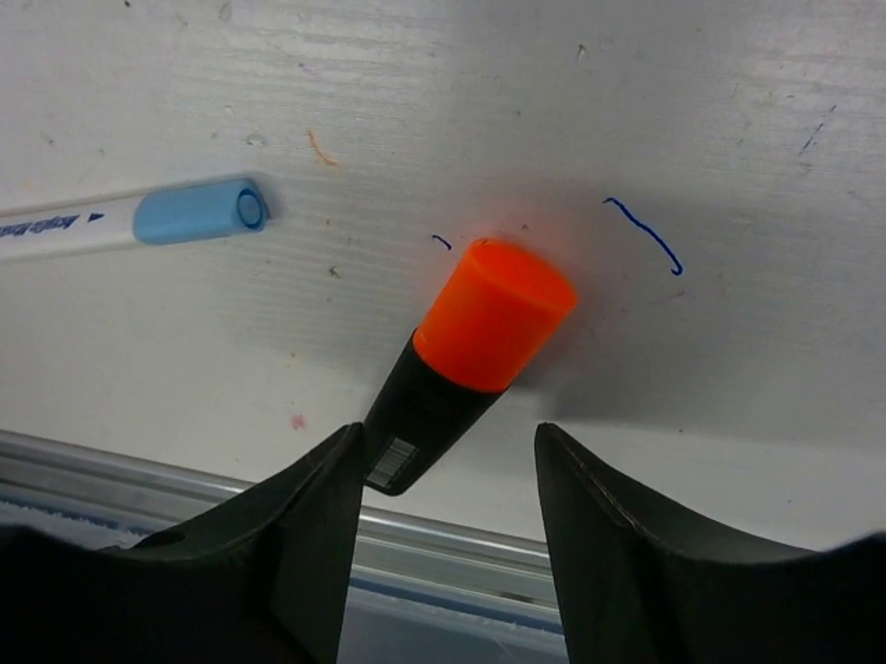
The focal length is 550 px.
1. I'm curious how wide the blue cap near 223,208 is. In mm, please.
12 mm
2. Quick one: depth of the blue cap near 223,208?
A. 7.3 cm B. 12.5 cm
B
